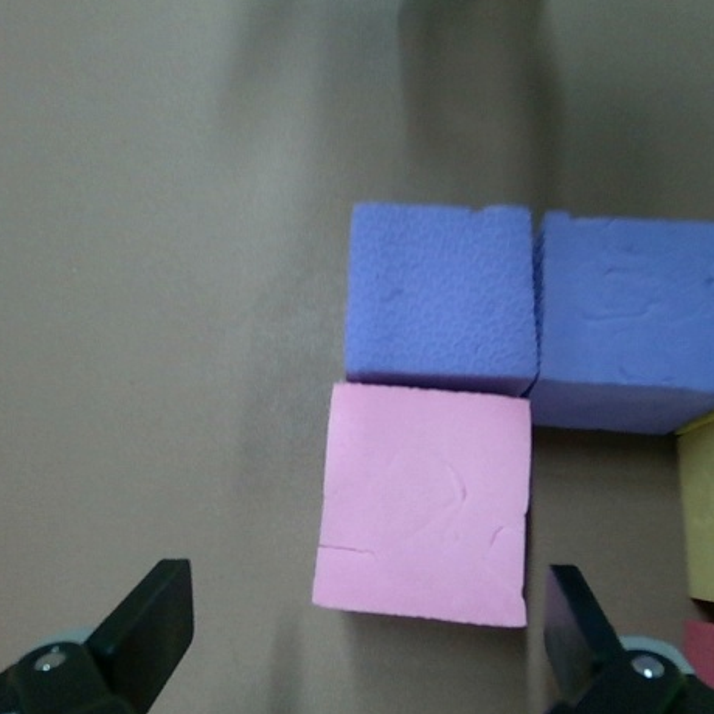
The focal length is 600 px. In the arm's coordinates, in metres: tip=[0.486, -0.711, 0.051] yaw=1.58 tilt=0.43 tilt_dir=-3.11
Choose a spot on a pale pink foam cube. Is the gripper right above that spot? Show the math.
Pale pink foam cube: at (422, 506)
Going straight down, the gripper lands at: (370, 595)
Offset right in the image ≈ 0.015 m
Offset up in the image ≈ 0.023 m
Image right, in the arm's axes = (cos(yaw), sin(yaw)) = (cos(1.58), sin(1.58)) = (-0.009, 1.000)
Image up, in the arm's axes = (-sin(yaw), cos(yaw)) = (-1.000, -0.009)
Move = offset right × image right + offset up × image up = 0.015 × (-0.009, 1.000) + 0.023 × (-1.000, -0.009) = (-0.023, 0.015) m
Target = tip + move = (0.486, -0.711) + (-0.023, 0.015) = (0.463, -0.696) m
Length of the move = √((-0.023)² + 0.015²) = 0.027 m
Lined up (within 0.02 m)? 0.027 ≥ 0.02, so no
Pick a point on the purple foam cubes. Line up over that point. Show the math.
Purple foam cubes: at (443, 297)
Going straight down, the gripper lands at: (370, 595)
Offset right in the image ≈ 0.023 m
Offset up in the image ≈ 0.087 m
Image right, in the arm's axes = (cos(yaw), sin(yaw)) = (cos(1.58), sin(1.58)) = (-0.009, 1.000)
Image up, in the arm's axes = (-sin(yaw), cos(yaw)) = (-1.000, -0.009)
Move = offset right × image right + offset up × image up = 0.023 × (-0.009, 1.000) + 0.087 × (-1.000, -0.009) = (-0.087, 0.022) m
Target = tip + move = (0.486, -0.711) + (-0.087, 0.022) = (0.399, -0.689) m
Length of the move = √((-0.087)² + 0.022²) = 0.090 m
Already lined up (within 0.02 m)? 0.090 ≥ 0.02, so no
